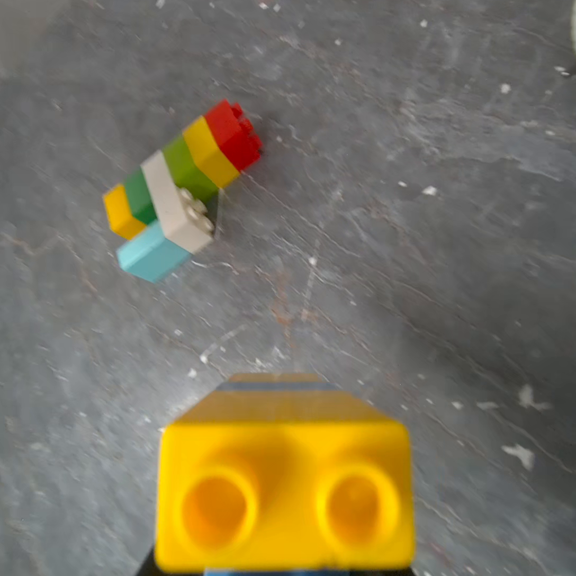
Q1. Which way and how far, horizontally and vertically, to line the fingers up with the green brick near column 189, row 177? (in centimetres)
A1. 6.5 cm to the left and 4.1 cm up, then it's aligned.

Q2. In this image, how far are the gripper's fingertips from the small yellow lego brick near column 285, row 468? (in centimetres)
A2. Approximately 4.7 cm.

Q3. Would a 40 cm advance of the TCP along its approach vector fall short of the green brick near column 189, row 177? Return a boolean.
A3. false

